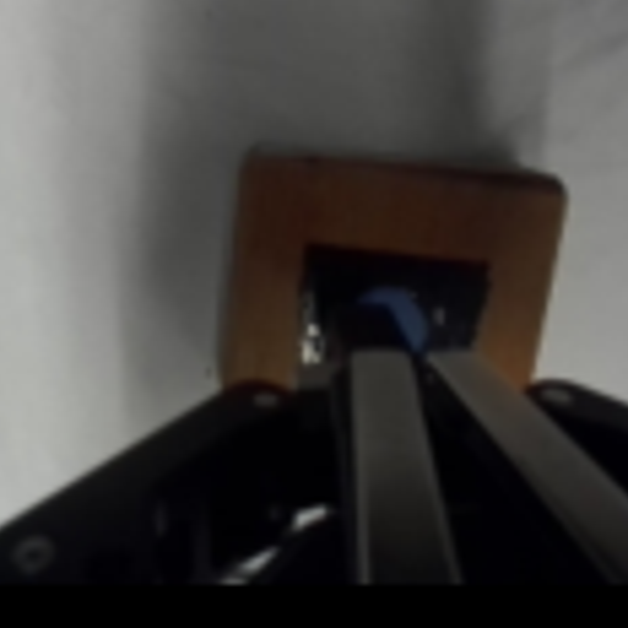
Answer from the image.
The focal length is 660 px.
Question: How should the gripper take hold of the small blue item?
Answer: The fingers should close gently around it while avoiding contact with the sides of the surrounding opening.

Question: In three-dimensional space, how far apart are the spot at pixel (446, 116) and the spot at pixel (565, 197), in meters? Tell me briefly.
Answer: About 0.05 m apart.

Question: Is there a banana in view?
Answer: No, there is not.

Question: Work out how much farther the spot at pixel (300, 132) lies from the camera than the spot at pixel (100, 533) does. In meters, please. Answer in a sentence.
Answer: I'd say 0.12 m.

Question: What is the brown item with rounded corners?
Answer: It appears to be a wooden block or frame with a dark, square recess in its middle.

